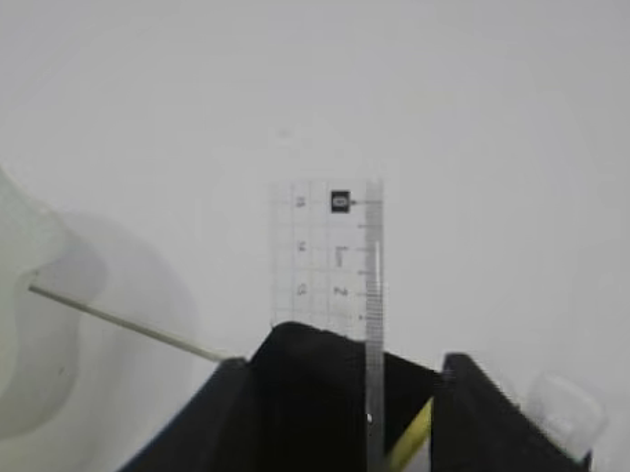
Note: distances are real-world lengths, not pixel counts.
Euclidean pixel 415,75–pixel 572,376:
0.27 m
depth to pixel 105,294:
0.32 m
estimated 3D distance, pixel 138,461 to pixel 511,325:
0.23 m
lens-to-pixel 138,461 distance:
0.09 m
pixel 105,294 → pixel 574,173 length:
0.26 m
